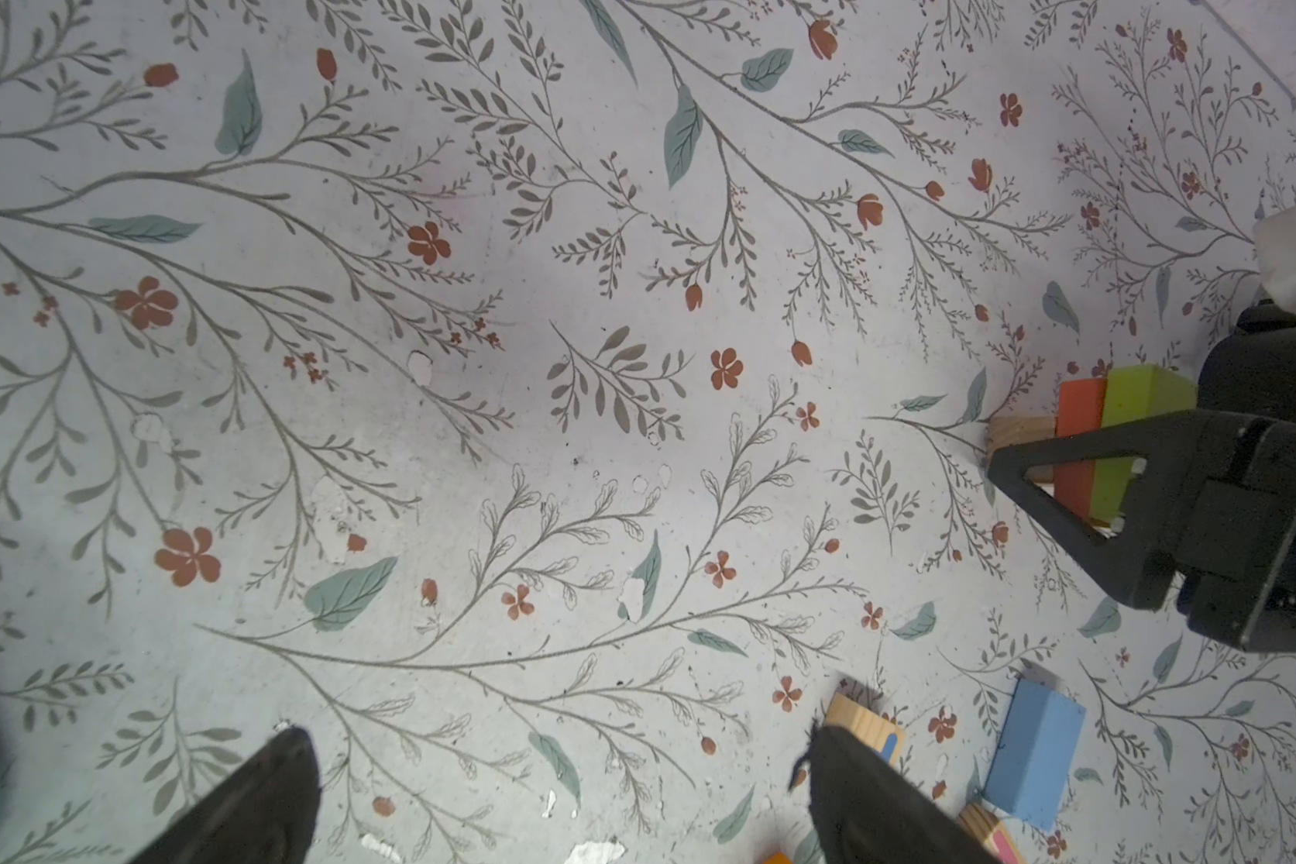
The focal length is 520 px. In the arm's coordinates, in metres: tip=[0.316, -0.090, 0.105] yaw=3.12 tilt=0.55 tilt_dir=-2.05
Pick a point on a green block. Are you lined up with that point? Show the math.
Green block: at (1147, 392)
Going straight down, the gripper lands at: (492, 611)
Offset right in the picture ≈ 0.254 m
Offset up in the picture ≈ 0.078 m
Picture right, in the arm's axes = (cos(yaw), sin(yaw)) = (cos(3.12), sin(3.12)) = (-1.000, 0.022)
Picture up, in the arm's axes = (-sin(yaw), cos(yaw)) = (-0.022, -1.000)
Move = offset right · picture right + offset up · picture up = 0.254 · (-1.000, 0.022) + 0.078 · (-0.022, -1.000) = (-0.256, -0.072) m
Goal = tip + move = (0.316, -0.090) + (-0.256, -0.072) = (0.060, -0.162) m
Length of the move = √((-0.256)² + (-0.072)²) = 0.266 m
Lined up (within 0.02 m)? 0.266 ≥ 0.02, so no
